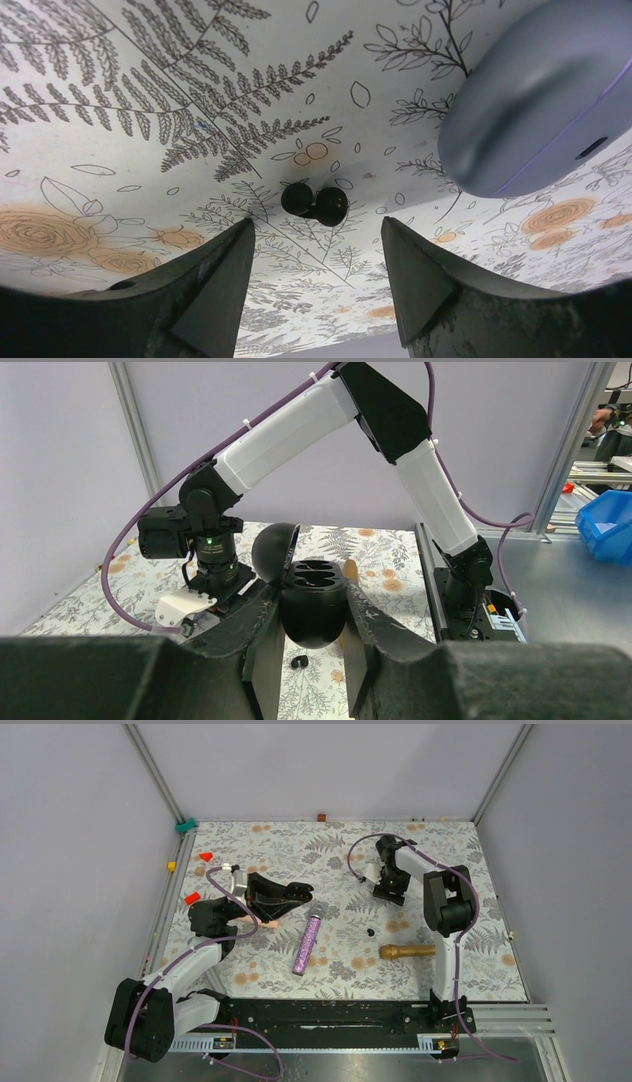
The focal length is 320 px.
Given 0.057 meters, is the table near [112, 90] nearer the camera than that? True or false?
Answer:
false
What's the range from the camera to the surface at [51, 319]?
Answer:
0.041 meters
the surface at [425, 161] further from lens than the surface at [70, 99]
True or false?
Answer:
true
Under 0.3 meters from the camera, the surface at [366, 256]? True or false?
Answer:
true
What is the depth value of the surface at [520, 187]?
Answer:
0.100 meters
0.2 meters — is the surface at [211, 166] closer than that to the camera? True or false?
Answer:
true
